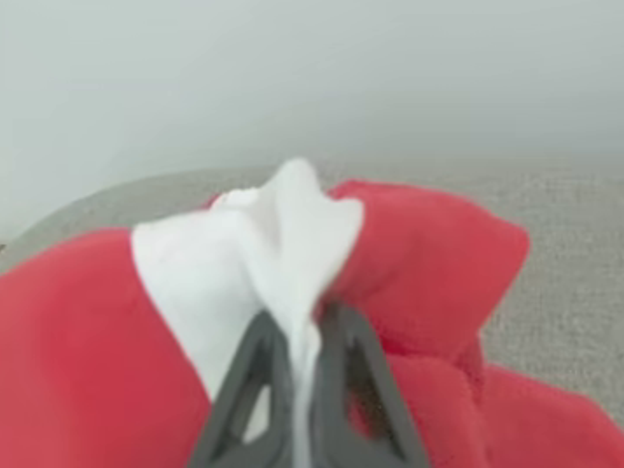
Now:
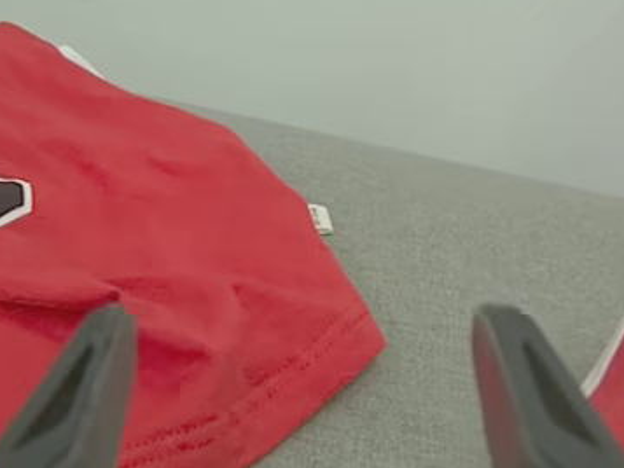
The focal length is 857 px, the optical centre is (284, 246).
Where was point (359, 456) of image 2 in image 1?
out of view
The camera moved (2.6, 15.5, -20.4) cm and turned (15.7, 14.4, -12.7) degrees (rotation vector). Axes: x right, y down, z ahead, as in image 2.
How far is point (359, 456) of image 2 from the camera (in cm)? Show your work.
Same point in image 1: out of view, so can't triangulate
Estimated depth ≈ 23.2 cm
